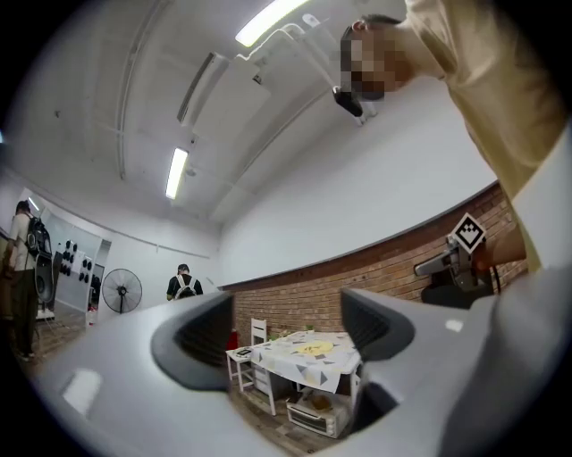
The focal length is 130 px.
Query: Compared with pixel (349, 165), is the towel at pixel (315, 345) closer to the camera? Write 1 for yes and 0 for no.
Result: 1
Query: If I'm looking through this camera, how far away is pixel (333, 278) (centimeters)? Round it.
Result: 121cm
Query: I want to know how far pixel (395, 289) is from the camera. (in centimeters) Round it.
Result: 80cm
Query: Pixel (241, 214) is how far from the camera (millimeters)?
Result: 2844mm
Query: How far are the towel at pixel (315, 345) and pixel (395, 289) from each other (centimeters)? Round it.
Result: 73cm
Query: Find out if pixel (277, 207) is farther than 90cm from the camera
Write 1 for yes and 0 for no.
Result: 1
